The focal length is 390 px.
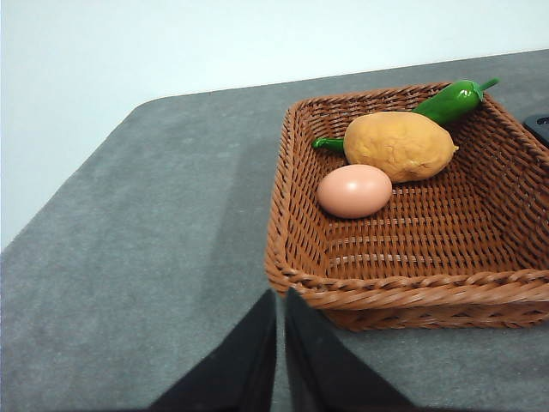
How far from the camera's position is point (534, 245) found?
0.848ft

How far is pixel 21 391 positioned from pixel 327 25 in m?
0.641

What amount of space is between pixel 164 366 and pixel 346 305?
0.127 m

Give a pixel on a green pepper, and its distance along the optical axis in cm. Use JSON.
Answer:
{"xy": [448, 102], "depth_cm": 36.4}

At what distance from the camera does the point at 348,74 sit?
0.704m

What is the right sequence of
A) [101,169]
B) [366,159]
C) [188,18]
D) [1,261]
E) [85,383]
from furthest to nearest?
[188,18]
[101,169]
[1,261]
[366,159]
[85,383]

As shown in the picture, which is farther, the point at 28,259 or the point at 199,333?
the point at 28,259

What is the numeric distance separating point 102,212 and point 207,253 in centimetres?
15.0

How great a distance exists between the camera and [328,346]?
0.283 feet

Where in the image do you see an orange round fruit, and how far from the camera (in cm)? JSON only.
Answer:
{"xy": [401, 144], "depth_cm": 32.1}

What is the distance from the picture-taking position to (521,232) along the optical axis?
0.273 meters

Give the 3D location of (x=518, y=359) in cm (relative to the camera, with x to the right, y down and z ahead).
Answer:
(13.3, 8.5, 21.8)

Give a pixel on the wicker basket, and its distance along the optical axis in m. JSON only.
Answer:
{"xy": [300, 249], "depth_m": 0.255}

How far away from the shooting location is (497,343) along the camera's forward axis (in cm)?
22.8

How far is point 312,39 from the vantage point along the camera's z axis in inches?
26.46

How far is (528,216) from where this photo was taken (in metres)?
0.270

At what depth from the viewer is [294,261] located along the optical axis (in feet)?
0.767

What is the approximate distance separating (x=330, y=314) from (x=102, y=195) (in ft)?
1.048

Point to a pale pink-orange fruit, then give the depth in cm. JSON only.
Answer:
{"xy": [353, 190], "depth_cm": 30.1}

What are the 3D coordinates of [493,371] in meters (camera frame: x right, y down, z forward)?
(0.116, 0.090, 0.214)

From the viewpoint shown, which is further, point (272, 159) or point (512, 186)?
point (272, 159)
